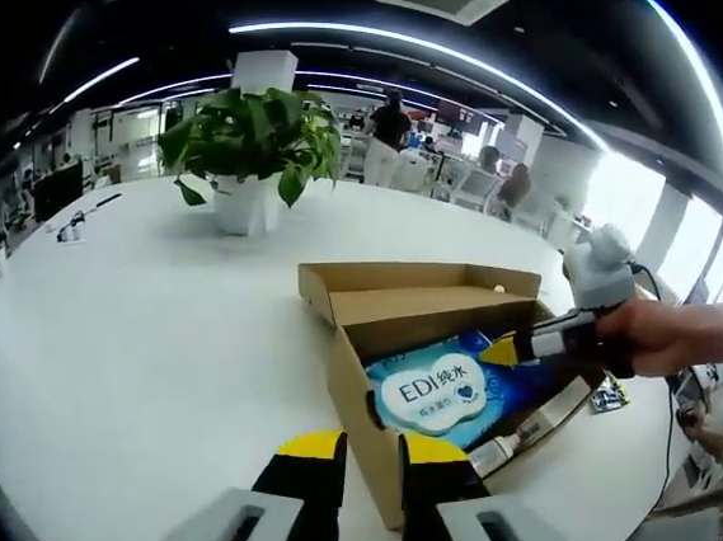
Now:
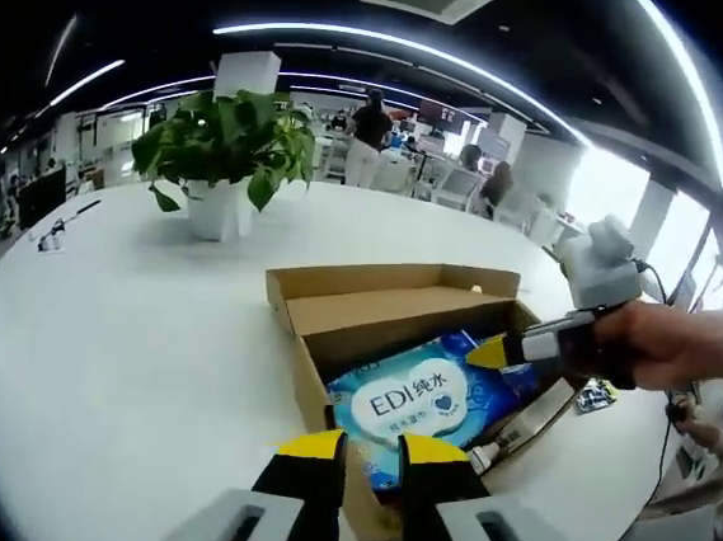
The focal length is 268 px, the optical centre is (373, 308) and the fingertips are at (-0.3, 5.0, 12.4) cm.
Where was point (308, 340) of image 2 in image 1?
[348, 331]
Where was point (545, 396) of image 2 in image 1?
[564, 392]
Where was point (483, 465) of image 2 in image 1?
[506, 455]
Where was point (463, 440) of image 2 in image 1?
[483, 426]
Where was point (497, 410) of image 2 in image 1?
[513, 402]
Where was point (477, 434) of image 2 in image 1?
[495, 422]
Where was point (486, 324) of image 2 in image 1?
[510, 322]
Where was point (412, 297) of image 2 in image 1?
[440, 294]
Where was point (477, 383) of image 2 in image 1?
[492, 377]
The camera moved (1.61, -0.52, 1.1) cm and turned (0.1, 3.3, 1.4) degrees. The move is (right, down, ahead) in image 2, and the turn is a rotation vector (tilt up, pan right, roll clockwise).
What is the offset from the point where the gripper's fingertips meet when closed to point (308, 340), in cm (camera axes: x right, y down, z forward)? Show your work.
Match in image 1: (348, 331)
Lens distortion: too large to triangulate
Estimated depth ≈ 20.0 cm
Right of the camera ≈ -5.0 cm
Down from the camera ≈ 2.5 cm
Offset = (right, down, depth) − fingertips = (-5.0, 2.5, 20.0) − (-0.3, 5.0, 12.4) = (-4.7, -2.5, 7.6) cm
Between the fingers? no
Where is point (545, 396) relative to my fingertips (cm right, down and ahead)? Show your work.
Match in image 1: (564, 392)
Lens distortion: too large to triangulate
Estimated depth ≈ 23.1 cm
Right of the camera ≈ 18.4 cm
Down from the camera ≈ 9.4 cm
Offset = (right, down, depth) − fingertips = (18.4, 9.4, 23.1) − (-0.3, 5.0, 12.4) = (18.7, 4.4, 10.7) cm
Between the fingers? no
